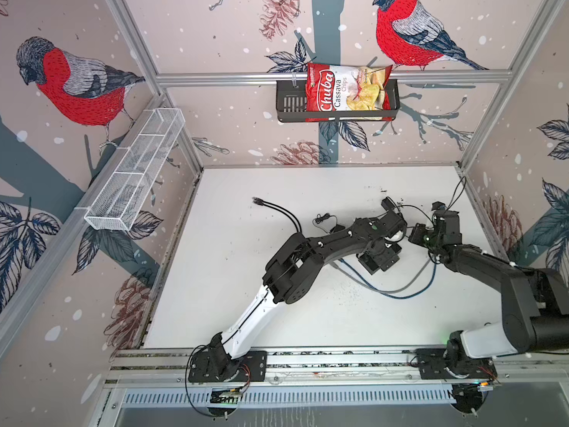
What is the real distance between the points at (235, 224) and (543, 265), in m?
1.02
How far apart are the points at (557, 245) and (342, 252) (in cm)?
63.9
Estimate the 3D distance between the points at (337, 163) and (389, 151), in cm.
23.9
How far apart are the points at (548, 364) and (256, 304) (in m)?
0.80
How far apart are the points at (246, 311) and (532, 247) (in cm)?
88.3
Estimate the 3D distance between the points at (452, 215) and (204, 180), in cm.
98.8
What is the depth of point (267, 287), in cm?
60.0
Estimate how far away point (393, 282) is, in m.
0.90
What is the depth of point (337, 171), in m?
1.29
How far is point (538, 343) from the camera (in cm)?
43.6
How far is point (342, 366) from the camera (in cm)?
75.4
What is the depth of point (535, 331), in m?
0.43
